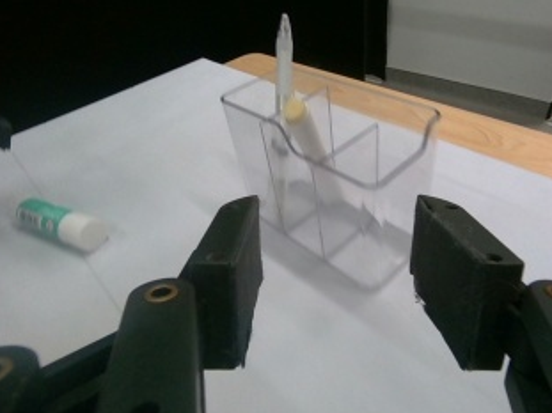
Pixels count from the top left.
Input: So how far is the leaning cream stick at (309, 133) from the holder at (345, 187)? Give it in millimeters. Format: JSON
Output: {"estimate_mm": 75}
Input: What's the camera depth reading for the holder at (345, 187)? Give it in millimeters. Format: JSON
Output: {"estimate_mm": 198}
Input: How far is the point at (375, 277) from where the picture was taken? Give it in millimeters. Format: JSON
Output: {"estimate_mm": 238}
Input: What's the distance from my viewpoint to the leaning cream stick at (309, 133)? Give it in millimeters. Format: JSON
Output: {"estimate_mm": 261}
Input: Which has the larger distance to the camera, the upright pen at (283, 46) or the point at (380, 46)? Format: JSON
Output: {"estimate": "point at (380, 46)"}
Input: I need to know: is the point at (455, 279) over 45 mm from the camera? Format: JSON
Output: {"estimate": true}
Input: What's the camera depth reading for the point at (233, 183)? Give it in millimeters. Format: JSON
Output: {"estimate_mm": 354}
